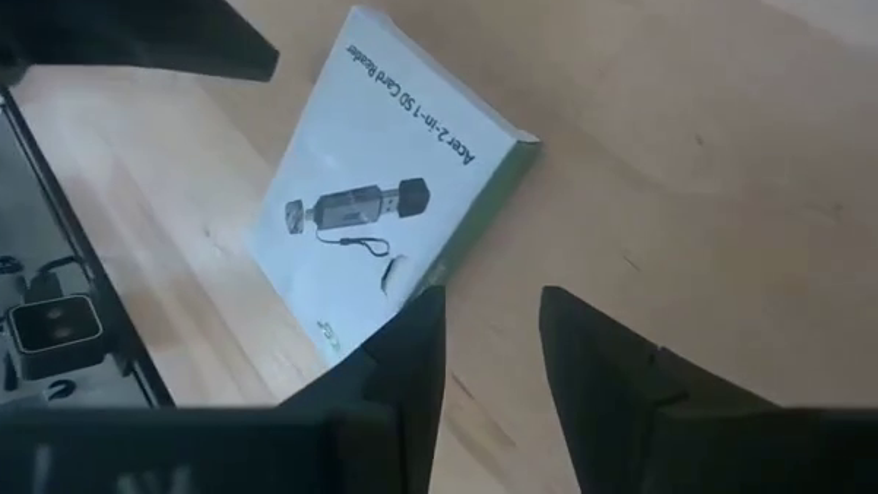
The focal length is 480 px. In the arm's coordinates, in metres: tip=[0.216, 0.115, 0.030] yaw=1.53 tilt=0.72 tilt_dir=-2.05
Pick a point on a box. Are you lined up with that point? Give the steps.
Box: at (382, 209)
Spot straight below the gripper: (572, 285)
Error right in the image: about -0.064 m
Error up in the image: about 0.020 m
Image right, in the arm's axes = (cos(yaw), sin(yaw)) = (cos(1.53), sin(1.53)) = (0.041, 0.999)
Image up, in the arm's axes = (-sin(yaw), cos(yaw)) = (-0.999, 0.041)
Move = error right * image right + error up * image up = -0.064 * (0.041, 0.999) + 0.020 * (-0.999, 0.041) = (-0.023, -0.063) m
Goal = tip + move = (0.216, 0.115) + (-0.023, -0.063) = (0.193, 0.052) m
Distance to move = sqrt((-0.023)^2 + (-0.063)^2) = 0.067 m
Lined up (within 0.02 m)? 0.067 >= 0.02, so no
